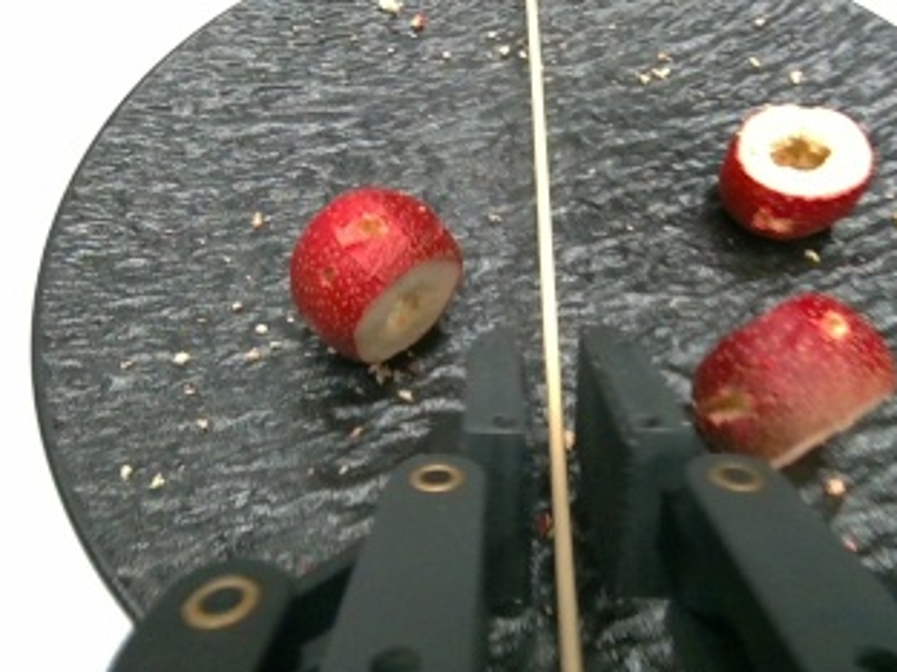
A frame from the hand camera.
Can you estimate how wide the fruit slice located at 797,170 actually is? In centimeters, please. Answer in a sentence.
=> A gripper closing on the fruit slice located at 797,170 needs an opening of about 2.8 centimeters.
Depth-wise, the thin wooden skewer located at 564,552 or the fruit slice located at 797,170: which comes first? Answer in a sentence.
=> Between the fruit slice located at 797,170 and the thin wooden skewer located at 564,552, the nearer to the camera turns out to be the thin wooden skewer.
